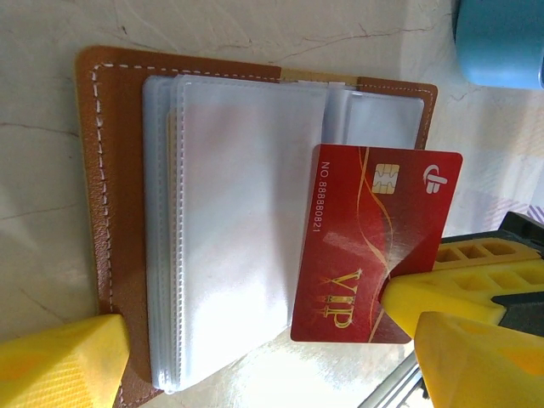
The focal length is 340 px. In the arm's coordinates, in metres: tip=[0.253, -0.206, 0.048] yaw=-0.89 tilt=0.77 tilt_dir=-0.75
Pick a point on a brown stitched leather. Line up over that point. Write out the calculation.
Brown stitched leather: pixel (110, 74)
Going straight down, the gripper lands at: (227, 301)
Gap right in the image ≈ -0.023 m
Gap up in the image ≈ 0.067 m
Image right, in the arm's axes = (cos(yaw), sin(yaw)) = (cos(-0.89), sin(-0.89)) = (0.629, -0.777)
Image up, in the arm's axes = (-sin(yaw), cos(yaw)) = (0.777, 0.629)
Move = gap right × image right + gap up × image up = -0.023 × (0.629, -0.777) + 0.067 × (0.777, 0.629) = (0.038, 0.060) m
Goal = tip + move = (0.253, -0.206) + (0.038, 0.060) = (0.291, -0.146) m
Distance to move = √(0.038² + 0.060²) = 0.071 m
Already lined up (within 0.02 m)? 0.071 ≥ 0.02, so no
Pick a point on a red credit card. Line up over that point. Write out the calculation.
Red credit card: pixel (382, 200)
Going straight down, the gripper lands at: (227, 301)
Gap right in the image ≈ 0.056 m
Gap up in the image ≈ 0.025 m
Image right, in the arm's axes = (cos(yaw), sin(yaw)) = (cos(-0.89), sin(-0.89)) = (0.629, -0.777)
Image up, in the arm's axes = (-sin(yaw), cos(yaw)) = (0.777, 0.629)
Move = gap right × image right + gap up × image up = 0.056 × (0.629, -0.777) + 0.025 × (0.777, 0.629) = (0.055, -0.028) m
Goal = tip + move = (0.253, -0.206) + (0.055, -0.028) = (0.308, -0.234) m
Distance to move = √(0.055² + (-0.028)²) = 0.062 m
Already lined up (within 0.02 m)? 0.062 ≥ 0.02, so no
